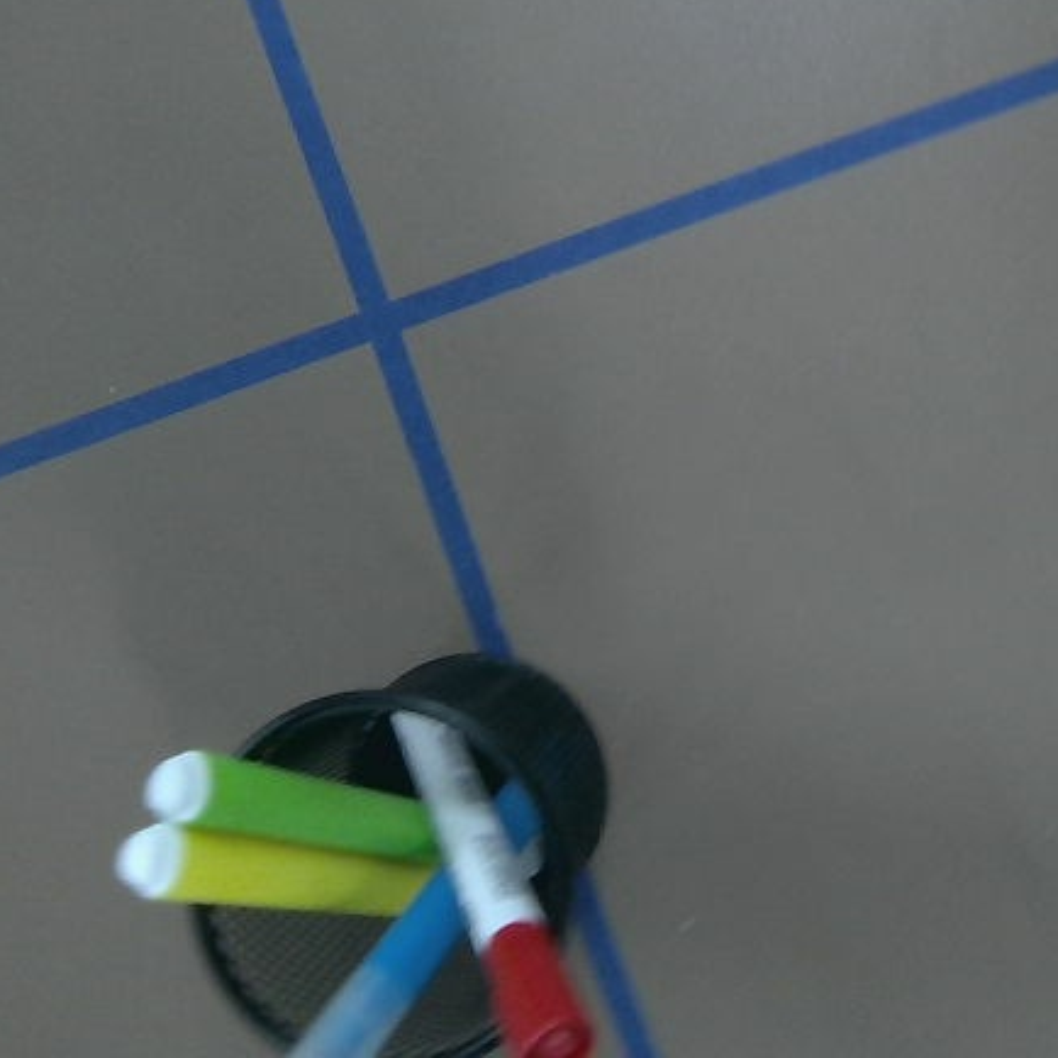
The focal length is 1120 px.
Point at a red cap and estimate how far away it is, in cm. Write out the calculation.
Position in the image: (537, 1008)
Opposite edges: (496, 1012), (567, 981)
Size in pixels = √((567 - 496)² + (1012 - 981)²) = 77 px
Real size ≈ 1.5 cm
Distance from the camera = focal length · real size / size in pixels = 1120 · 1.5 / 77 = 21.8 cm
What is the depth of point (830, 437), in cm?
34.9
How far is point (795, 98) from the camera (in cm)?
35.3
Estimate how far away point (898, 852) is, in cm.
34.4
